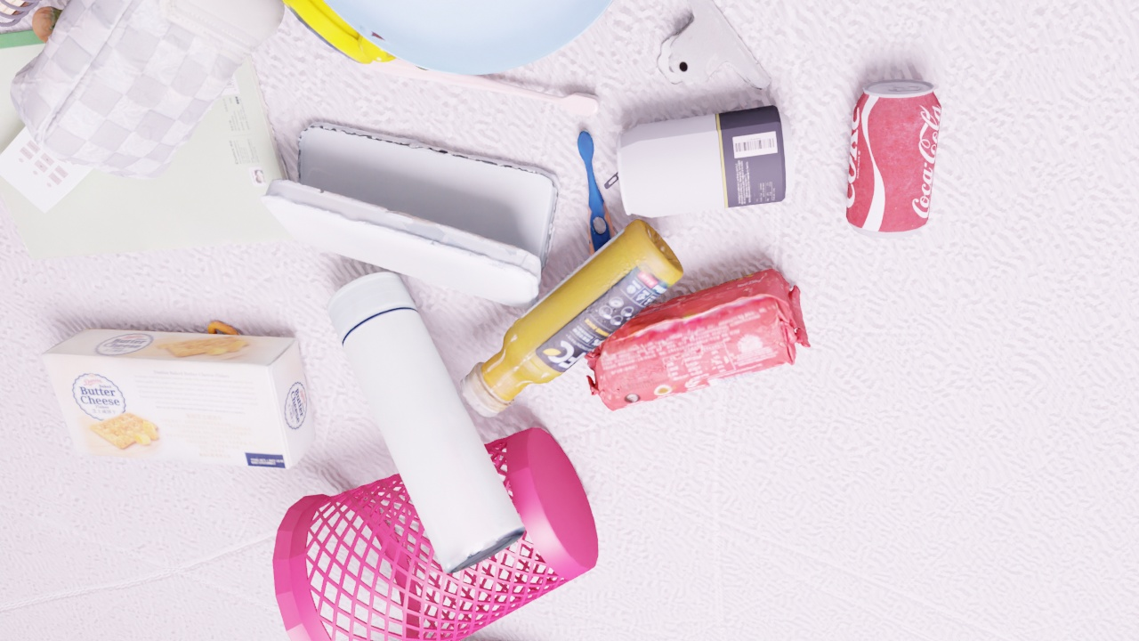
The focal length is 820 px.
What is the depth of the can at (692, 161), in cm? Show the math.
Edges: (617, 173), (784, 152)
True size ≈ 11.6 cm
Apparent size = √((784 - 617)² + (173 - 152)²) = 168 px
Depth = focal length · true size / apparent size = 820 · 11.6 / 168 = 56.6 cm
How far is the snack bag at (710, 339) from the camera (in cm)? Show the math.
Edges: (589, 366), (801, 309)
True size ≈ 16.7 cm
Apparent size = √((801 - 589)² + (366 - 309)²) = 220 px
Depth = focal length · true size / apparent size = 820 · 16.7 / 220 = 62.2 cm
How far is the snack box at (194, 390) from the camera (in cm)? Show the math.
Edges: (54, 391), (310, 403)
True size ≈ 22.3 cm
Apparent size = √((310 - 54)² + (403 - 391)²) = 256 px
Depth = focal length · true size / apparent size = 820 · 22.3 / 256 = 71.4 cm
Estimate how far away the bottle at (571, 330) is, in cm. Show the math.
Edges: (468, 404), (666, 241)
True size ≈ 18.9 cm
Apparent size = √((666 - 468)² + (404 - 241)²) = 256 px
Depth = focal length · true size / apparent size = 820 · 18.9 / 256 = 60.5 cm
